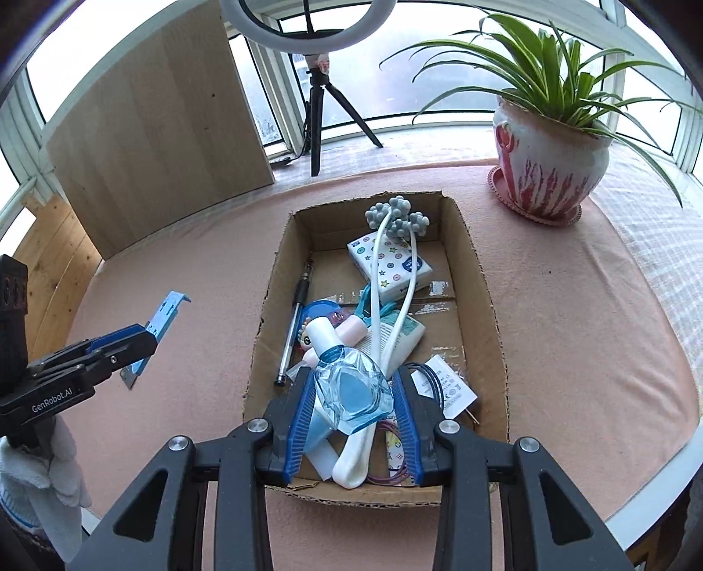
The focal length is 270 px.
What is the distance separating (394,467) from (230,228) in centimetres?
40.2

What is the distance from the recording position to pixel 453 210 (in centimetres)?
23.7

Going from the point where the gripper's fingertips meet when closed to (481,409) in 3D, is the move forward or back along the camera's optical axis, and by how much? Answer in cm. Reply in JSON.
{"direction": "forward", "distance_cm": 4.2}

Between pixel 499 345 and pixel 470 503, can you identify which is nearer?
pixel 470 503

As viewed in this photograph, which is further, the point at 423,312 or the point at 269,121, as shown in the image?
the point at 269,121

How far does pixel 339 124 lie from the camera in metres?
0.503

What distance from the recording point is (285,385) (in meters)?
0.220

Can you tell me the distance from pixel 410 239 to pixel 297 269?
11.8 centimetres

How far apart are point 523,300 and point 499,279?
35mm

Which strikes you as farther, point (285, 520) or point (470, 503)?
point (285, 520)

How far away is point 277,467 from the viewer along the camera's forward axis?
0.211ft

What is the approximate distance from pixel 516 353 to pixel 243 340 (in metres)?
0.274

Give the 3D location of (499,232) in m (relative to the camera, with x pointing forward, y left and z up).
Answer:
(0.289, -0.179, 0.089)

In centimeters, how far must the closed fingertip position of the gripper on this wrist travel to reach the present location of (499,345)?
9.8

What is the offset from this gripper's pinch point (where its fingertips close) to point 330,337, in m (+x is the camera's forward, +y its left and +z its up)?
(0.000, 0.012, 0.021)

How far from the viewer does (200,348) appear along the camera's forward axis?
0.927 ft

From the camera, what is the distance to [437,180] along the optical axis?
0.364 m

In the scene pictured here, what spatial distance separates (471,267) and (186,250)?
1.419 ft

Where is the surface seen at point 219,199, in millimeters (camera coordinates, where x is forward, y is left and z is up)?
(458, 261, 208)

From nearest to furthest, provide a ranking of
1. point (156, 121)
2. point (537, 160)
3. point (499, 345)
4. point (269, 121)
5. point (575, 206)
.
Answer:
point (499, 345) → point (537, 160) → point (575, 206) → point (156, 121) → point (269, 121)

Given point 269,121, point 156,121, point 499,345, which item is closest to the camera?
point 499,345

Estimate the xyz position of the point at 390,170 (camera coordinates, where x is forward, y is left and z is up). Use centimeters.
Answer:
(39.3, -6.1, 21.4)

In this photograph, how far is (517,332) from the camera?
0.222 meters

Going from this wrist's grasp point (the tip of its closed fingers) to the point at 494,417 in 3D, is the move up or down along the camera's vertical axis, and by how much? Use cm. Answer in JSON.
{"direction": "down", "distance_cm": 3.7}

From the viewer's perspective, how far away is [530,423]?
6.94 inches

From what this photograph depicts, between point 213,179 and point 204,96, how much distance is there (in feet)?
0.555

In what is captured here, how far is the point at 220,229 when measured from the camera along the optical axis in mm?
402
